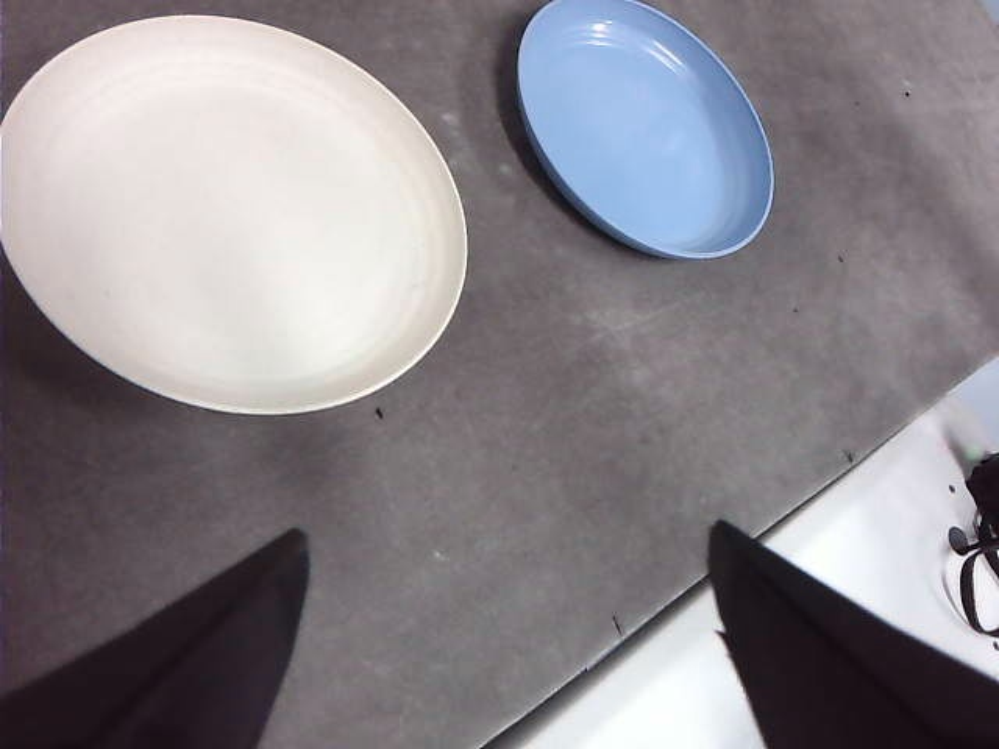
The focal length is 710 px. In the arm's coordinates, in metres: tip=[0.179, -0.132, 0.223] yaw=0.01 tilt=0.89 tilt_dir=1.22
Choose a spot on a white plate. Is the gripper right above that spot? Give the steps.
White plate: at (227, 211)
Where the gripper would land: (318, 651)
Gap right in the picture ≈ -0.067 m
Gap up in the picture ≈ 0.191 m
Picture right, in the arm's axes = (cos(yaw), sin(yaw)) = (cos(0.01), sin(0.01)) = (1.000, 0.010)
Picture up, in the arm's axes = (-sin(yaw), cos(yaw)) = (-0.010, 1.000)
Move = gap right · picture right + gap up · picture up = -0.067 · (1.000, 0.010) + 0.191 · (-0.010, 1.000) = (-0.069, 0.190) m
Goal = tip + move = (0.179, -0.132) + (-0.069, 0.190) = (0.110, 0.058) m
Length of the move = √((-0.069)² + 0.190²) = 0.202 m
Lined up (within 0.02 m)? 0.202 ≥ 0.02, so no
